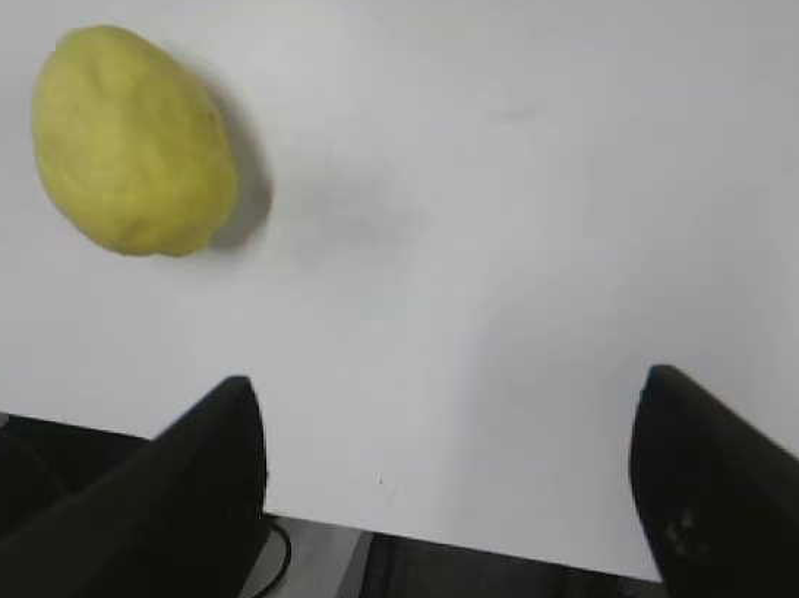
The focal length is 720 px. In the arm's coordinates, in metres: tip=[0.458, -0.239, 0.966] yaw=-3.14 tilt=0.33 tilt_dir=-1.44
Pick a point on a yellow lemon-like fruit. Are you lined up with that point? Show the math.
Yellow lemon-like fruit: pixel (128, 141)
Where the gripper would land: (459, 306)
Error right in the picture: about -0.096 m
Error up in the picture: about 0.057 m
Picture right, in the arm's axes = (cos(yaw), sin(yaw)) = (cos(-3.14), sin(-3.14)) = (-1.000, -0.002)
Picture up, in the arm's axes = (-sin(yaw), cos(yaw)) = (0.002, -1.000)
Move = error right * picture right + error up * picture up = -0.096 * (-1.000, -0.002) + 0.057 * (0.002, -1.000) = (0.096, -0.057) m
New position = tip + move = (0.458, -0.239) + (0.096, -0.057) = (0.554, -0.296) m
Distance to move = sqrt(0.096^2 + (-0.057)^2) = 0.112 m
Lined up (within 0.02 m)? 0.112 >= 0.02, so no
